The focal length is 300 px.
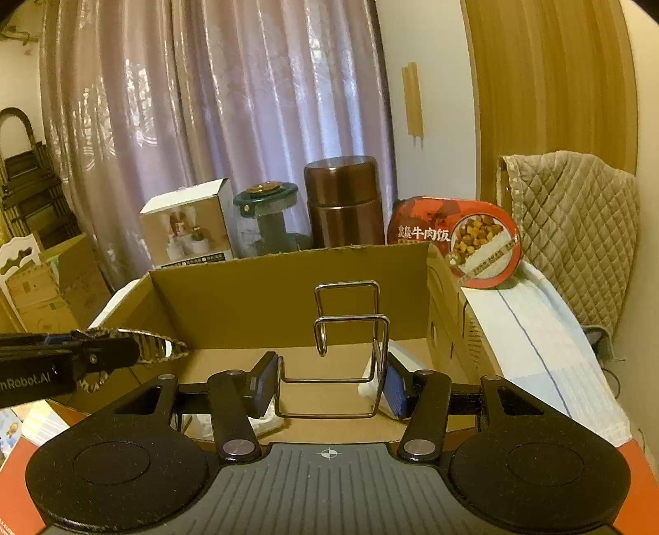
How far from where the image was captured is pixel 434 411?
0.071m

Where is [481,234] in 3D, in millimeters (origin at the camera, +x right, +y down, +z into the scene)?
(220, -73, 401)

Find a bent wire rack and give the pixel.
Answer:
[353, 318]

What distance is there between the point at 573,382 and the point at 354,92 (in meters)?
1.258

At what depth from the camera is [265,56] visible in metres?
1.001

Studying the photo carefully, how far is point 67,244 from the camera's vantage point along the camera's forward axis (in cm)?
85.7

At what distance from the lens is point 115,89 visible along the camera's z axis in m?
0.998

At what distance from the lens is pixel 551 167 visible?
0.410 meters

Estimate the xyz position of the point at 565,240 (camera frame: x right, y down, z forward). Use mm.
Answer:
(444, -83, 447)

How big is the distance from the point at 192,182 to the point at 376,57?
961 mm

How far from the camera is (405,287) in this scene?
0.321 meters

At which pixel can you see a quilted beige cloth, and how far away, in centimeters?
[573,231], 44.5 centimeters

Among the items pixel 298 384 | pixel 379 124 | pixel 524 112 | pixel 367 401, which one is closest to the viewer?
pixel 367 401

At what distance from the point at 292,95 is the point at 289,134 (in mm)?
172

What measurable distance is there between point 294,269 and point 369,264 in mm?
78

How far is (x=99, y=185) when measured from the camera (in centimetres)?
124.6

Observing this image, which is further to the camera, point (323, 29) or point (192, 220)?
point (323, 29)

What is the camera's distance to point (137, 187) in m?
1.276

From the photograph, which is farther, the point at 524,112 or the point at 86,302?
the point at 86,302
